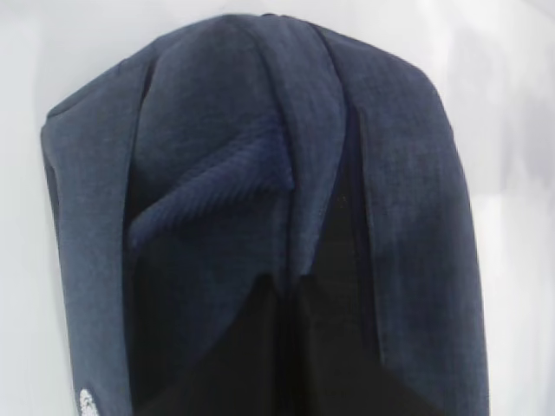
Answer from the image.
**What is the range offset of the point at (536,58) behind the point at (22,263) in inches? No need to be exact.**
13

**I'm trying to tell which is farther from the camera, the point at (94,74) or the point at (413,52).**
point at (413,52)

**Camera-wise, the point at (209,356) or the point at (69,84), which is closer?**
point at (209,356)

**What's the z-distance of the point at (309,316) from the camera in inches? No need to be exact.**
4

